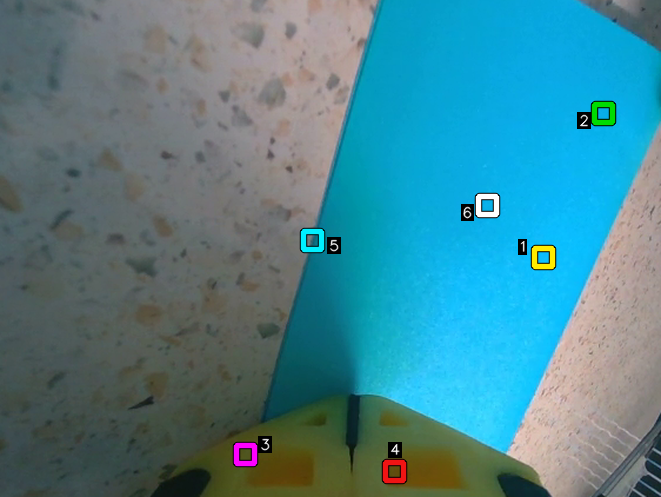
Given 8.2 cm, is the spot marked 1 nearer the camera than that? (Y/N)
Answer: N.
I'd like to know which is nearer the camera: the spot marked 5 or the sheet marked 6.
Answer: The spot marked 5, it seems.
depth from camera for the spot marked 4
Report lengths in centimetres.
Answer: That's 6.7 cm.
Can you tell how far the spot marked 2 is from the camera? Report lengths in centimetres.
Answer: Maybe 11.0 cm.
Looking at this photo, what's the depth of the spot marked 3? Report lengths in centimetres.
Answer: 6.7 cm or so.
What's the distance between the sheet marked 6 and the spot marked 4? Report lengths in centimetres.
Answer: Straight line: 5.5 cm.
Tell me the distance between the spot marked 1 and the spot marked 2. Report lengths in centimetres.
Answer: roughly 3.9 cm
